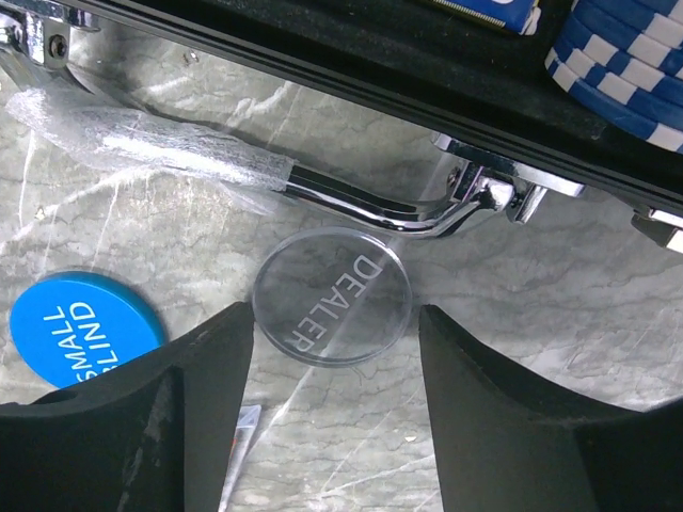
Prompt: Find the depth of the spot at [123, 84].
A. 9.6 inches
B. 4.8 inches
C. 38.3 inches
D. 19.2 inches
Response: B

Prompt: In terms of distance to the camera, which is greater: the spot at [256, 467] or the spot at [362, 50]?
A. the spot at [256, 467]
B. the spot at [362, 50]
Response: A

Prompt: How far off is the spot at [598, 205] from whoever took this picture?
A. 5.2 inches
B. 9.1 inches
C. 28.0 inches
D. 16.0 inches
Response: A

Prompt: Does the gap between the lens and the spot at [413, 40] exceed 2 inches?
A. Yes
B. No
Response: A

